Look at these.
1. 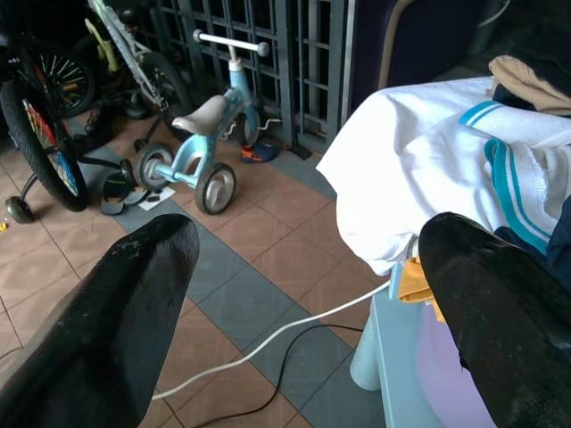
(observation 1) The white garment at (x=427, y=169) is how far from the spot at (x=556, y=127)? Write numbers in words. four inches
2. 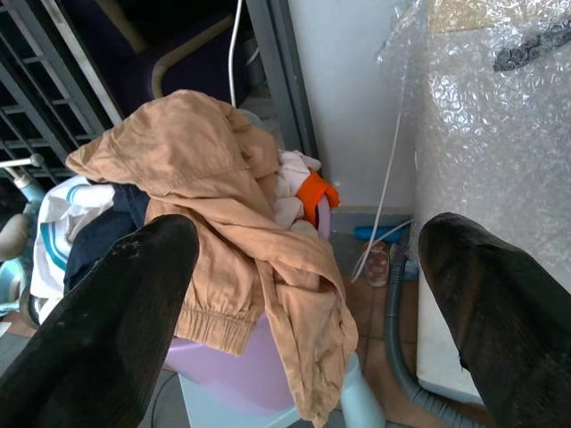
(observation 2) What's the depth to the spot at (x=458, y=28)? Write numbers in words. twelve inches
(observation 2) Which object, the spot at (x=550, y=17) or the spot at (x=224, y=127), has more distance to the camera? the spot at (x=224, y=127)
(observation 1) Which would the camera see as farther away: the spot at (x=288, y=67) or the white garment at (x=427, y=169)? the spot at (x=288, y=67)
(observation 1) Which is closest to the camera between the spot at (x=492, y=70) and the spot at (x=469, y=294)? the spot at (x=469, y=294)
